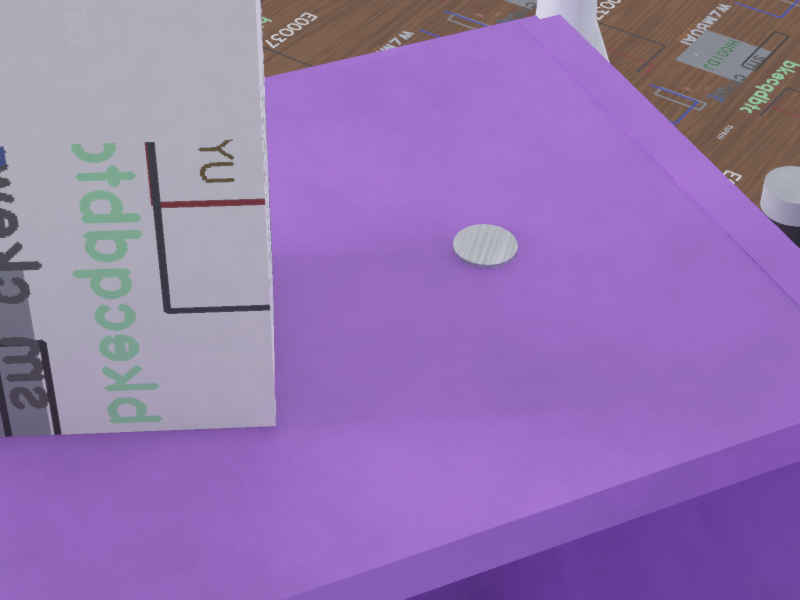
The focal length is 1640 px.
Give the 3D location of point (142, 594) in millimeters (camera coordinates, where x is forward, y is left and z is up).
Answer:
(382, 60, -68)

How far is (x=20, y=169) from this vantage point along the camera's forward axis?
0.366 metres

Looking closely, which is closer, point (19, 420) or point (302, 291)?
point (19, 420)

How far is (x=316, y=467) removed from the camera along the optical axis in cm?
41.3

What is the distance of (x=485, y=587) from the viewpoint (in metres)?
0.770

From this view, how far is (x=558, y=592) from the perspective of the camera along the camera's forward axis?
688 millimetres

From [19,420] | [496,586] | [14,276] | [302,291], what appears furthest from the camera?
[496,586]

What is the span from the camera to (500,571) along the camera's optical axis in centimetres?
74.6

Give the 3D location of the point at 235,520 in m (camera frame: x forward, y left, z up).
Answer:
(0.400, 0.040, -0.054)

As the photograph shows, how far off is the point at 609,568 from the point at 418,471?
0.240 metres

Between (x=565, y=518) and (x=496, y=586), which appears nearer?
(x=565, y=518)

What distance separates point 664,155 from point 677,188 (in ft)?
0.055

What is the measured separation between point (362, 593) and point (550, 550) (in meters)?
0.302

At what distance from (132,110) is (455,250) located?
0.144 meters

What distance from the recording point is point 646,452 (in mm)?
419

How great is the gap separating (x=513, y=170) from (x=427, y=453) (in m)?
0.126

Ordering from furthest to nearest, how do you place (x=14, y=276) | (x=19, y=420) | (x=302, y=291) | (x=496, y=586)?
(x=496, y=586)
(x=302, y=291)
(x=19, y=420)
(x=14, y=276)

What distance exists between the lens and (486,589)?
30.31 inches

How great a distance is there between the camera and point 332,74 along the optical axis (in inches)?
21.74

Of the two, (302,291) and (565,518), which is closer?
(565,518)

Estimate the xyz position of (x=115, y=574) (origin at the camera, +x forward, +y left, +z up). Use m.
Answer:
(0.386, 0.067, -0.064)

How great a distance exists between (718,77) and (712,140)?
0.519 feet

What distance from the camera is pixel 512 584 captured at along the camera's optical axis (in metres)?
0.736
